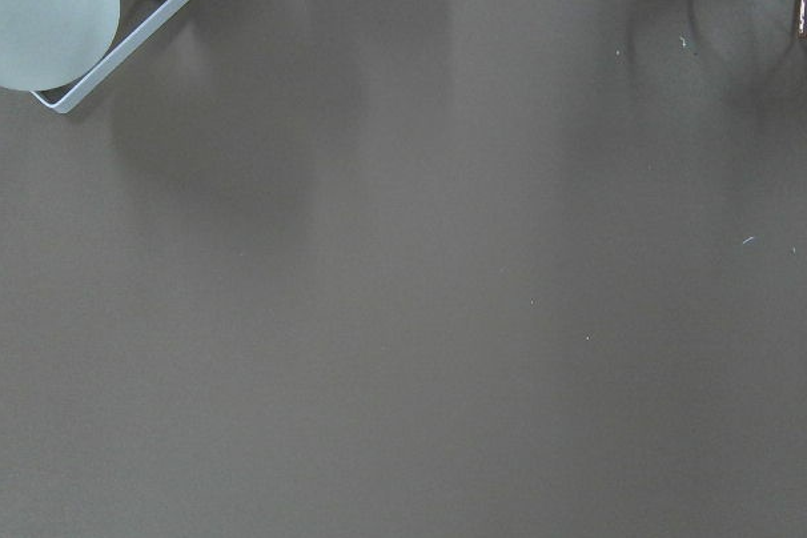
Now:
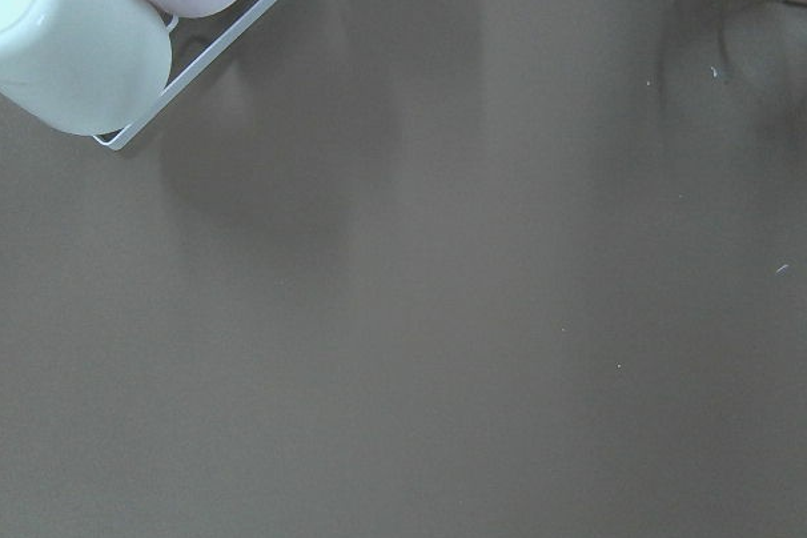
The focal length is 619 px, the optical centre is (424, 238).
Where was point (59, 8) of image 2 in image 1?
out of view
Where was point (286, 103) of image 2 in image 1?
[246, 65]
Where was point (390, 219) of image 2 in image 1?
[356, 188]
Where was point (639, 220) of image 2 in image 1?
[609, 190]
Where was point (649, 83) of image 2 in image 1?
[619, 51]
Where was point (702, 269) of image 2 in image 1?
[670, 240]
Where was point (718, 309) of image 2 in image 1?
[685, 280]
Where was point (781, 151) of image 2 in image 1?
[748, 122]
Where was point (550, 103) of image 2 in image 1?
[520, 70]
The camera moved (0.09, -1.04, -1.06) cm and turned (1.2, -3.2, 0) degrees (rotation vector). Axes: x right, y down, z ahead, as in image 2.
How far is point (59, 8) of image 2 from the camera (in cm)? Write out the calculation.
Match in image 1: out of view, so can't triangulate
Estimated depth ≈ 22.6 cm
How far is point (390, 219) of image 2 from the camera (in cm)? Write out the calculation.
Match in image 1: (356, 188)
Lens distortion: small
Corrected for the turn = (356, 188) rotated by (-1.2, 3.2, 0) degrees = (391, 201)
Parallax in y = 201 − 219 = -18 px
Pixels from centre = 201 − 238 = -37 px
Depth = (focal length × move down − pixels from centre × move ahead) / parallax = (619 × (-1.04) − (-37) × (-1.06)) / (-18) = (-643.76 − 39.22) / (-18) = -682.98 / (-18) = 37.9 cm
